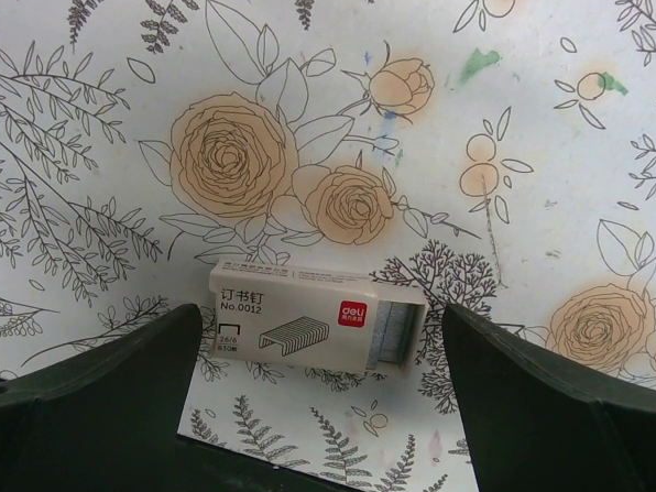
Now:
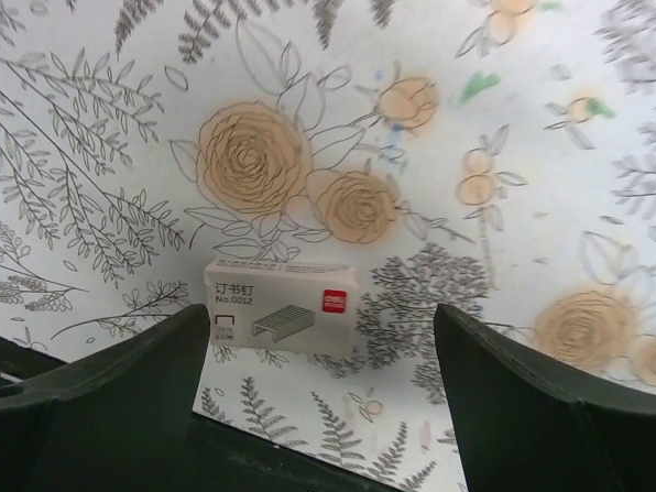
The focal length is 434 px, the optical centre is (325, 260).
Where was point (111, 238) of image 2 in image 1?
[80, 252]
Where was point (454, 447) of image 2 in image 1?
[466, 457]
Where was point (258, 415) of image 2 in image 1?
[254, 436]
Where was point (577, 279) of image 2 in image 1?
[592, 271]
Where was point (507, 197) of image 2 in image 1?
[514, 186]
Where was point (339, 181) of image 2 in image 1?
[329, 177]
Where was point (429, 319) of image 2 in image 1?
[435, 323]
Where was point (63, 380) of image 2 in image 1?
on the gripper
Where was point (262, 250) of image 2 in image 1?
[249, 257]
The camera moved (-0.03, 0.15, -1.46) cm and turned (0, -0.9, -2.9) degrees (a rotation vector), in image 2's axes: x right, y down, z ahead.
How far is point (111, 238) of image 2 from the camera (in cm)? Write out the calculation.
Match in image 1: (80, 252)
Lens distortion: small
Without the rotation = (80, 252) rotated by (0, 0.9, 2.9) degrees = (90, 240)
Shift in x = 90 - 111 = -21 px
Pixels from centre = 90 - 325 = -235 px
Depth = (focal length * move right - pixels from centre * move ahead) / shift = (434 * (-0.03) - (-235) * (-1.46)) / (-21) = (-13.02 - 343.1) / (-21) = -356.12 / (-21) = 17.0 cm
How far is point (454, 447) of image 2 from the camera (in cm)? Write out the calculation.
Match in image 1: (466, 457)
Lens distortion: small
Without the rotation = (466, 457) rotated by (0, 0.9, 2.9) degrees = (463, 465)
Shift in y = 465 - 447 = 18 px
Pixels from centre = 465 - 260 = 205 px
Depth = (focal length * move down - pixels from centre * move ahead) / shift = (434 * 0.15 - 205 * (-1.46)) / 18 = (65.1 - (-299.3)) / 18 = 364.4 / 18 = 20.2 cm
